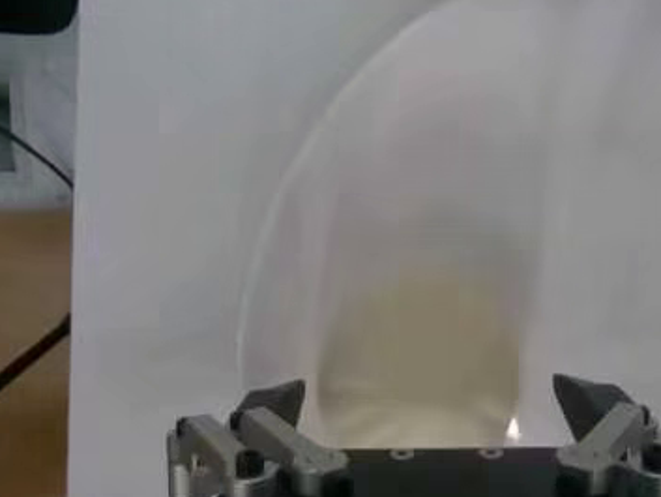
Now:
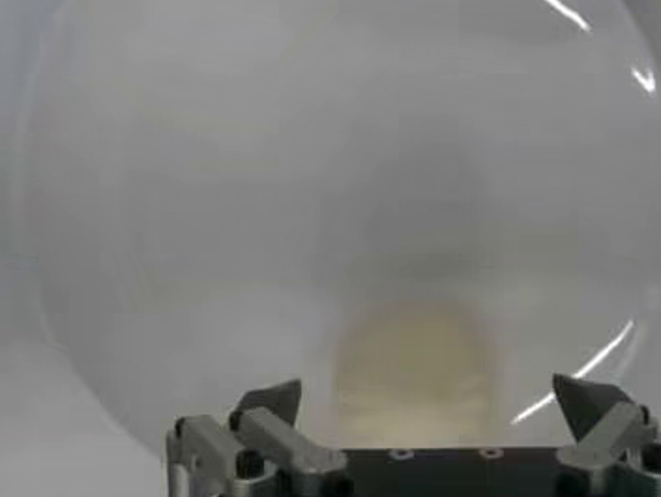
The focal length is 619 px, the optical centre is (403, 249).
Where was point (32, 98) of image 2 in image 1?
[265, 236]
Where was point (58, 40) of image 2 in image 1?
[300, 171]
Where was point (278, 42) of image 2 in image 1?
[543, 175]
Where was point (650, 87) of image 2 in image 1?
out of view
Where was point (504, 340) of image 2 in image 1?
out of view
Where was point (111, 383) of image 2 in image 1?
out of view
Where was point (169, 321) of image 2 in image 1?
hidden
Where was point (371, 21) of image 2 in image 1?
[660, 154]
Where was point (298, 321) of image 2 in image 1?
out of view
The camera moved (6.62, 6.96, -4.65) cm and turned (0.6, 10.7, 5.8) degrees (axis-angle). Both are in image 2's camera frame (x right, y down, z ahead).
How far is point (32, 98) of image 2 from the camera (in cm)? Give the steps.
Match in image 1: (265, 236)
Lens distortion: small
With the camera's turn undone = (265, 236) rotated by (-0.6, -10.7, -5.8) degrees = (137, 263)
Shift in y = 263 - 98 = 165 px
Pixels from centre = 263 - 249 = 14 px
Depth = (focal length * move down - pixels from centre * move ahead) / shift = (619 * 6.96 - 14 * (-4.65)) / 165 = (4308.24 - (-65.1)) / 165 = 4373.34 / 165 = 26.5 cm
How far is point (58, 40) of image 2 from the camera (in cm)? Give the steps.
Match in image 1: (300, 171)
Lens distortion: small
With the camera's turn undone = (300, 171) rotated by (-0.6, -10.7, -5.8) degrees = (169, 191)
Shift in y = 191 - 40 = 151 px
Pixels from centre = 191 - 249 = -58 px
Depth = (focal length * move down - pixels from centre * move ahead) / shift = (619 * 6.96 - (-58) * (-4.65)) / 151 = (4308.24 - 269.7) / 151 = 4038.54 / 151 = 26.7 cm
